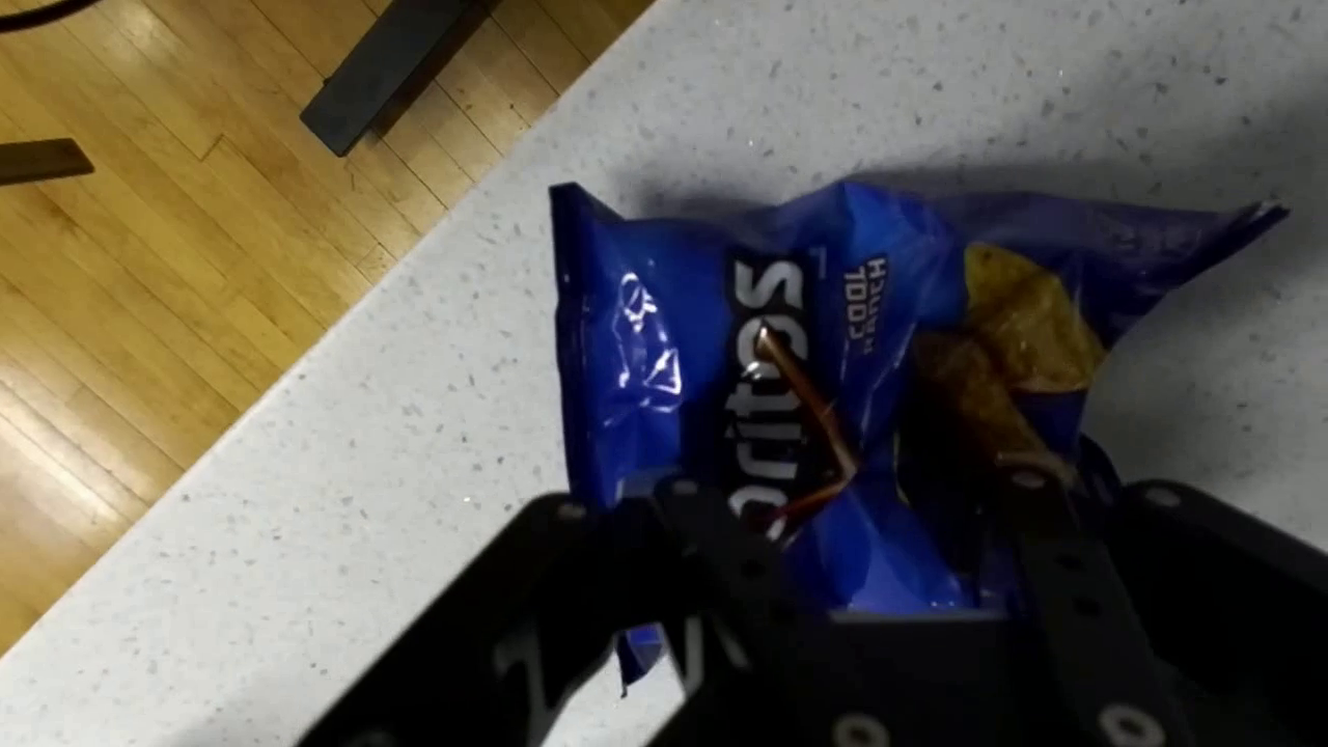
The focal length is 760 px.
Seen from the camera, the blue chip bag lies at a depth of one hundred forty-six millimetres.
